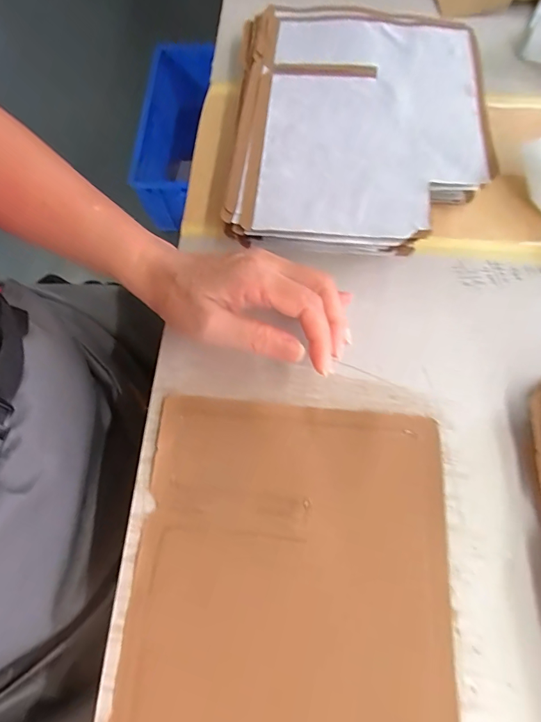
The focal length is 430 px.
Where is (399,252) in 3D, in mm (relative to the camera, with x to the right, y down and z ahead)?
(103, -87, 344)

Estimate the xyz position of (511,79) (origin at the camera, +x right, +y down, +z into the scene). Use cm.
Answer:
(22.3, -26.1, 39.5)

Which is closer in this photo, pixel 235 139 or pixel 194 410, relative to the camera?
pixel 194 410

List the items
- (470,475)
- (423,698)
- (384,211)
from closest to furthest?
(423,698) < (470,475) < (384,211)

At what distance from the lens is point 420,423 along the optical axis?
299 millimetres

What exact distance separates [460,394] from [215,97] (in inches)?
13.71

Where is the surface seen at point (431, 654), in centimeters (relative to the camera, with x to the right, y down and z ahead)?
(9.5, 17.3, 25.5)

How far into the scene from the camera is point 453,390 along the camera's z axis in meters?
0.307

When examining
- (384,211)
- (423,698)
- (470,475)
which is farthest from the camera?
(384,211)

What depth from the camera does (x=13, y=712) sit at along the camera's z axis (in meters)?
0.321

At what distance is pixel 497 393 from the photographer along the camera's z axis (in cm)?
30.4

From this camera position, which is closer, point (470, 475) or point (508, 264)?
point (470, 475)

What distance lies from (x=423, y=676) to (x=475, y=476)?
0.399ft

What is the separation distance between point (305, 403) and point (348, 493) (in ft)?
0.222

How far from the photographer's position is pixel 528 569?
268 mm

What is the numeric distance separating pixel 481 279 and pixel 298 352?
0.569 feet

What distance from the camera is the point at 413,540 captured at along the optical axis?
0.902 feet

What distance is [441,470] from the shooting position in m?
0.290

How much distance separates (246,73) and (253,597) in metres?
0.416

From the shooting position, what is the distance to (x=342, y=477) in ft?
0.938

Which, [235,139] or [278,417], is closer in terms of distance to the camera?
[278,417]

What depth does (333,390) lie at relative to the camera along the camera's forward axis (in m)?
0.310

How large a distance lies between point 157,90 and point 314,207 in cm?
114.6
